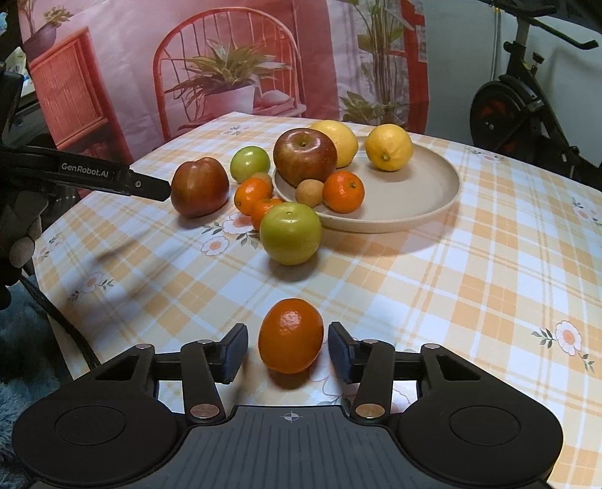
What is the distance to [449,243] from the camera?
0.21 metres

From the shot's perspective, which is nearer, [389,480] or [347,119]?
[389,480]

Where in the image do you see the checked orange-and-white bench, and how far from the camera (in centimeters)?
(470, 271), 18.4 centimeters

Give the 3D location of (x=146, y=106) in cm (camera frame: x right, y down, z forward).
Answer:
(-37.5, -41.7, 59.1)

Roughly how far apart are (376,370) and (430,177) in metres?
0.27

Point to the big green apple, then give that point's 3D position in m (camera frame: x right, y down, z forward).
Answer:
(290, 233), at (0.002, -0.020, 0.192)

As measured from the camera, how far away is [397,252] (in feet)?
0.69

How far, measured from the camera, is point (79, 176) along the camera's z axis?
0.14 m

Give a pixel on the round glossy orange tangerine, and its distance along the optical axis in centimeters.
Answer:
(290,334), 12.7 centimeters

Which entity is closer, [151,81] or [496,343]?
[496,343]

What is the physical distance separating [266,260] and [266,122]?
1.363 feet

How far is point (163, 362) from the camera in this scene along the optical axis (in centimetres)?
8.0

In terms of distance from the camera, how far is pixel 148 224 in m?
0.30

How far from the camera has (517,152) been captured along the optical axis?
2.747 feet

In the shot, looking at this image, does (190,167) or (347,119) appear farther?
(347,119)

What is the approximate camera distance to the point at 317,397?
0.467ft

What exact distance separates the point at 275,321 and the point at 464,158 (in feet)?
1.19

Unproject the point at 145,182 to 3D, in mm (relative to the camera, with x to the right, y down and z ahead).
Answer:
(-118, -67, 204)

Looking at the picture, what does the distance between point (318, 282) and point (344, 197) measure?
80 mm

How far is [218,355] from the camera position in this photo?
0.10m
